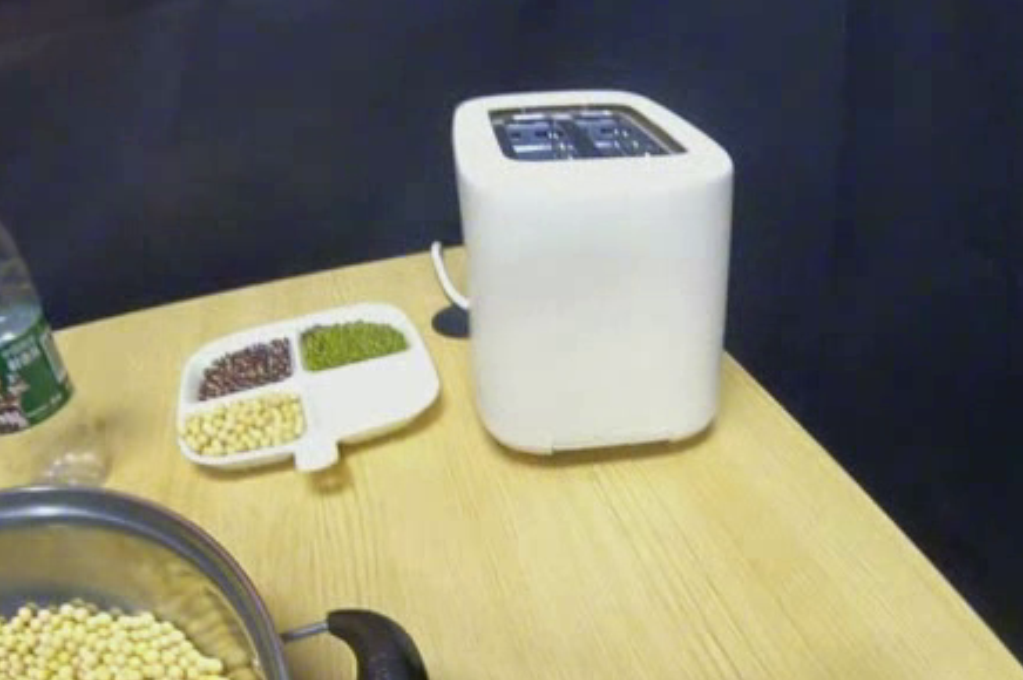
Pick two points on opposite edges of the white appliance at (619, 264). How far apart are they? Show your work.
True size ≈ 11.4 cm
Endpoints: (469, 278), (729, 255)
Size in the image = sqrt((729 - 469)^2 + (278 - 255)^2) = 261 px
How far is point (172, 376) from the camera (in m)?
0.492
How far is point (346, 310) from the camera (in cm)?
51.3
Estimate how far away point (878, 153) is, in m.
0.634
